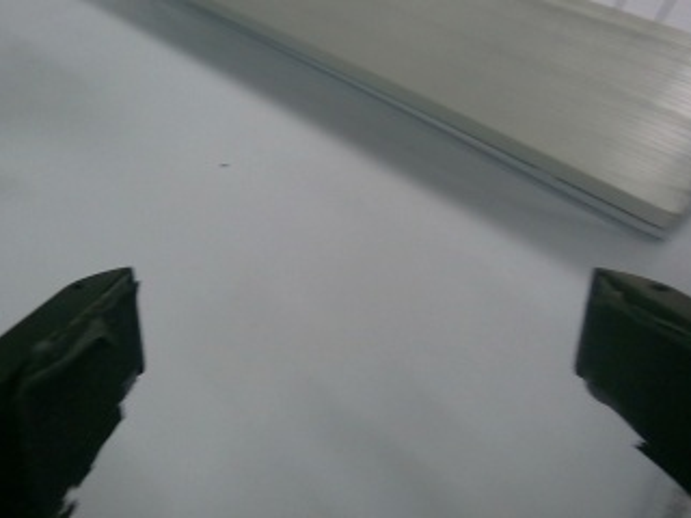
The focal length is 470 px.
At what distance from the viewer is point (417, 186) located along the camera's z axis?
9.31 inches

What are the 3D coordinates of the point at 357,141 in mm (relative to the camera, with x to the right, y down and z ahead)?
(6, -64, 255)

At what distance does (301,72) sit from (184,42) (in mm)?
88

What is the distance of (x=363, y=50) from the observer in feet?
0.91

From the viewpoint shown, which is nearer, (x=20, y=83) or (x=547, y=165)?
(x=547, y=165)

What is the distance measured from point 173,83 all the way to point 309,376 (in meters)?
0.21

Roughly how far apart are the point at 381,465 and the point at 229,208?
13.4cm

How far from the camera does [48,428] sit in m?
0.06

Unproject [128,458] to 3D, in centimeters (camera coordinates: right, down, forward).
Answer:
(-7.6, 7.0, 16.0)

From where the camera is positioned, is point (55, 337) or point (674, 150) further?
point (674, 150)

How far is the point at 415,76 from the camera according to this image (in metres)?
0.26

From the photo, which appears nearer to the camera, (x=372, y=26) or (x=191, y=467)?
(x=191, y=467)

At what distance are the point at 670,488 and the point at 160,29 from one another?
36.8 cm

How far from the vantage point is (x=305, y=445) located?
16.5cm

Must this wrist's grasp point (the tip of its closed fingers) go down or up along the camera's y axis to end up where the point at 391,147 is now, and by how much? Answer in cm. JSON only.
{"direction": "up", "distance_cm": 6.6}

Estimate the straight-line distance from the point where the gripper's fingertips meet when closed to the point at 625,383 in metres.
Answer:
0.06

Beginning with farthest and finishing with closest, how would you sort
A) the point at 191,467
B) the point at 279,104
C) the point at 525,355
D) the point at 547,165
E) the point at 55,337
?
the point at 279,104, the point at 547,165, the point at 525,355, the point at 191,467, the point at 55,337

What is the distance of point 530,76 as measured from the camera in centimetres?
26.3

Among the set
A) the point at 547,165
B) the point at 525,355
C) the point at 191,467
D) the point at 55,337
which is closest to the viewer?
the point at 55,337

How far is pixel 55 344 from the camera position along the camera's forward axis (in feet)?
0.20

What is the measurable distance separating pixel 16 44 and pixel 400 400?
342 millimetres

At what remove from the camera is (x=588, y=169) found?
0.22 meters

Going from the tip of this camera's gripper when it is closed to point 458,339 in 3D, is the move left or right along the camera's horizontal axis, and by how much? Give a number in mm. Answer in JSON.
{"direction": "right", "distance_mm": 43}

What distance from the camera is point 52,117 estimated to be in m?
0.26

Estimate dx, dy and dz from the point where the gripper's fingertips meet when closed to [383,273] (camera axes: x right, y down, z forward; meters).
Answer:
(0.014, 0.000, 0.094)

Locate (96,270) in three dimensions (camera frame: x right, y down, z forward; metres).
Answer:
(-0.112, 0.005, 0.204)

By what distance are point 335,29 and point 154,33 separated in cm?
12.8
